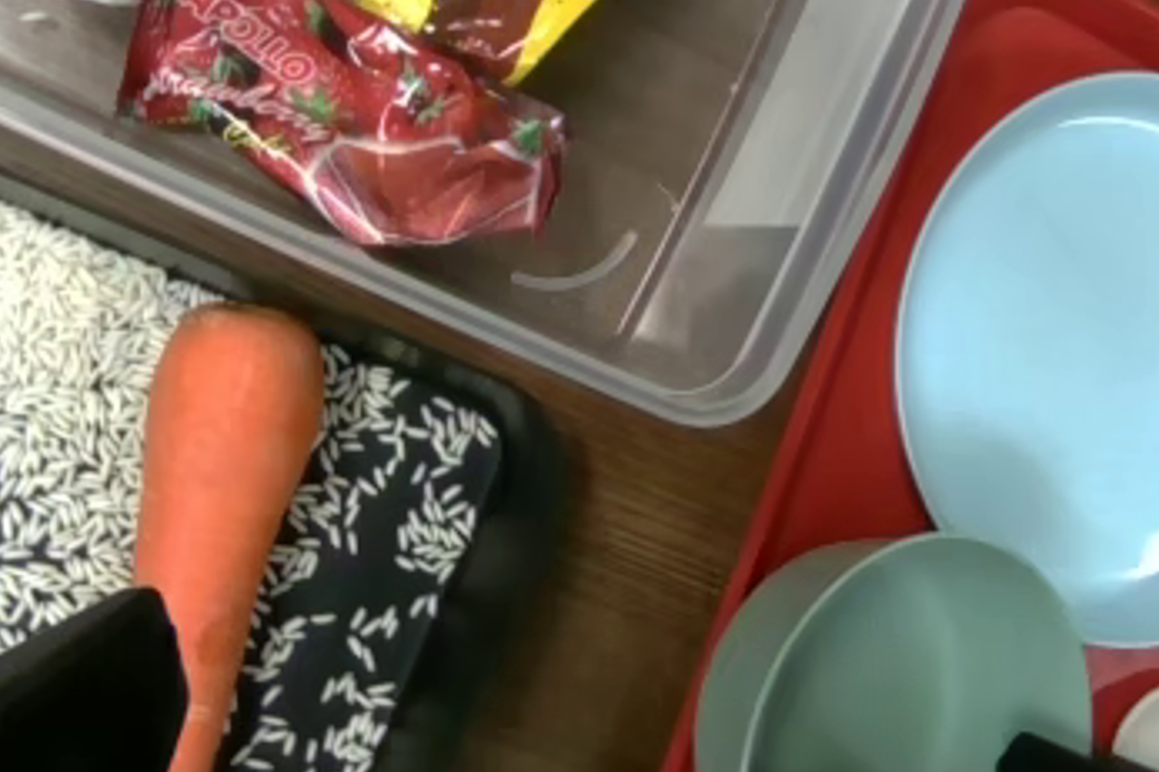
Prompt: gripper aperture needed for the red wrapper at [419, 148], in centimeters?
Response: 4.7 cm.

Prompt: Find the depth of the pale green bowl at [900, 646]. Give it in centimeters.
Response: 31.9 cm.

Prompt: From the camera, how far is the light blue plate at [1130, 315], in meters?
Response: 0.368 m.

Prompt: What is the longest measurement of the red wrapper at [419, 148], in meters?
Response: 0.105 m.

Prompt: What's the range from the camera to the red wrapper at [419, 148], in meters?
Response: 0.262 m.

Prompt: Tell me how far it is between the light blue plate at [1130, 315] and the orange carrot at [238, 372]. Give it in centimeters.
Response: 27.8 cm.

